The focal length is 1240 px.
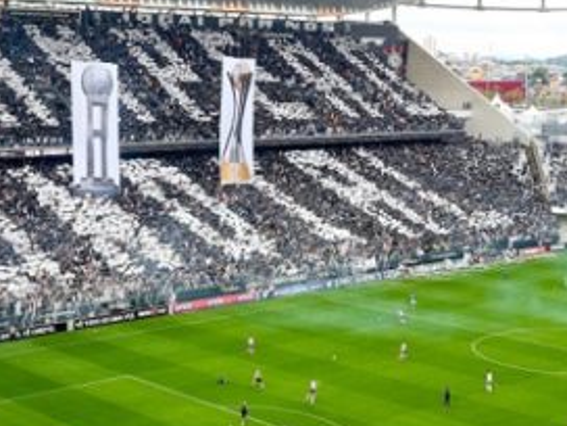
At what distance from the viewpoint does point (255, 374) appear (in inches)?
1735

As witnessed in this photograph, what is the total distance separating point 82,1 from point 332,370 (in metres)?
43.6

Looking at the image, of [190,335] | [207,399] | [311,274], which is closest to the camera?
[207,399]

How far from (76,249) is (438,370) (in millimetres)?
22054

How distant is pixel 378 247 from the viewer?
228 feet

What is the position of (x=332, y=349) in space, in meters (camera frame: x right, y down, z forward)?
(1.95, 5.44, 49.22)

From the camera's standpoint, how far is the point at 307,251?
66.9 m

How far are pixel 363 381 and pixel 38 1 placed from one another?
44.2m

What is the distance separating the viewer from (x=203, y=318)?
55706mm

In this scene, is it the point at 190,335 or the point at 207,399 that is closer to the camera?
the point at 207,399

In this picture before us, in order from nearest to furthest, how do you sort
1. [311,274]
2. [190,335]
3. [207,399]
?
[207,399] → [190,335] → [311,274]

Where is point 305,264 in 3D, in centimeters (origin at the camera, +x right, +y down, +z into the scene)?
(116, 268, 6488)

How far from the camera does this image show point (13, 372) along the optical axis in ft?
152

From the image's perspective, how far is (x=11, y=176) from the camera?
6663 centimetres

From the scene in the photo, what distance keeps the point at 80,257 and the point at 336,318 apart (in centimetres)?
1313

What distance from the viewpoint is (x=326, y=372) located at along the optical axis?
45.5 meters

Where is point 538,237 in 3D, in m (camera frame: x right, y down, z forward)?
(15.80, 1.46, 76.07)

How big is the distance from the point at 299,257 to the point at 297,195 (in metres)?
8.95

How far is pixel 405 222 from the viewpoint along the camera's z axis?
74126 millimetres

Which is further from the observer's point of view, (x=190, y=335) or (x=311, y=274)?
(x=311, y=274)

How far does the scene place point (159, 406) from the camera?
41600mm

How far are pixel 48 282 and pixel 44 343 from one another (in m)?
6.59
